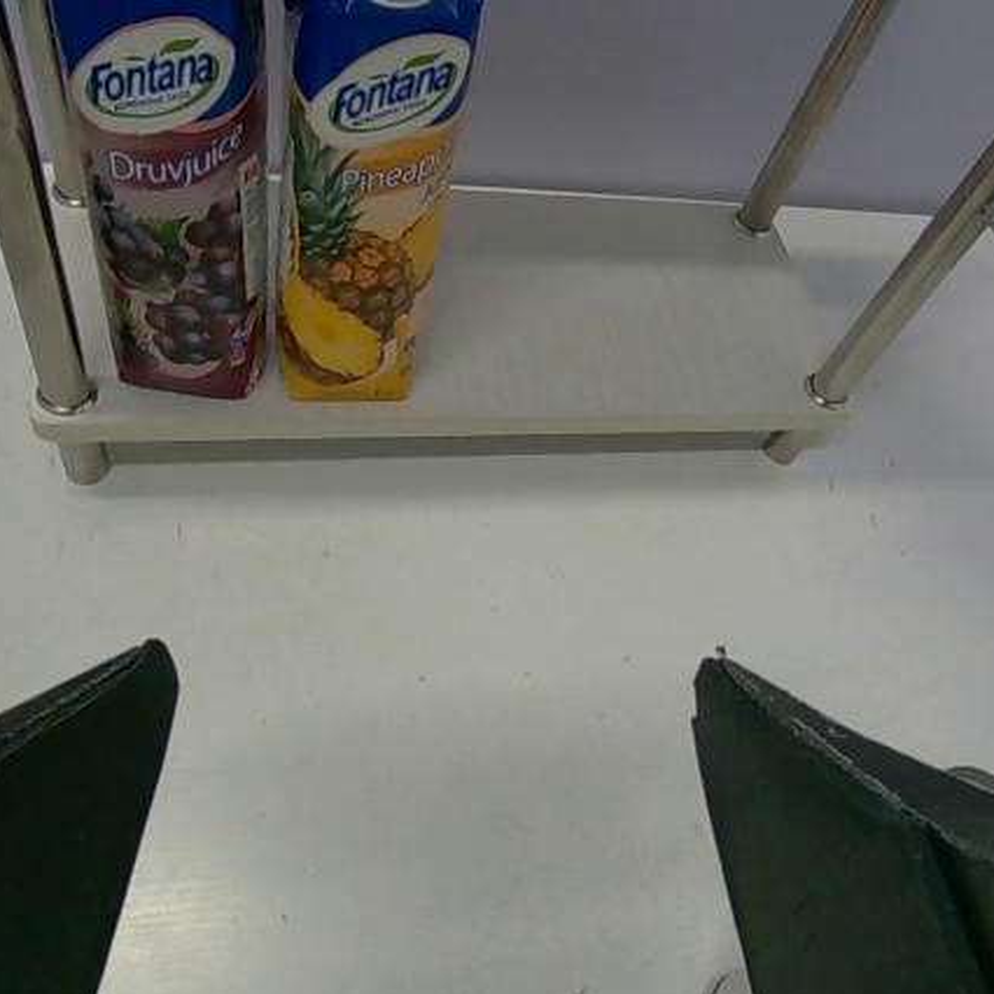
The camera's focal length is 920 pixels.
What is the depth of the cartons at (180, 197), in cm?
37.7
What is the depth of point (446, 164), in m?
0.395
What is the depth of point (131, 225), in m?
0.386
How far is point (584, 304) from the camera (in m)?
0.588
